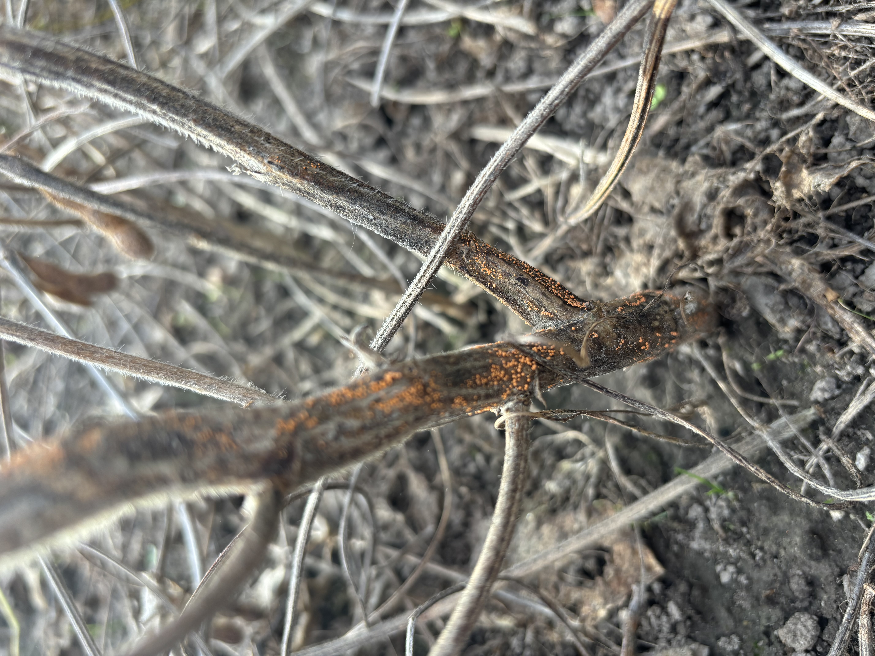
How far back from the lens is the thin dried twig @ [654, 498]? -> about 4.9 inches
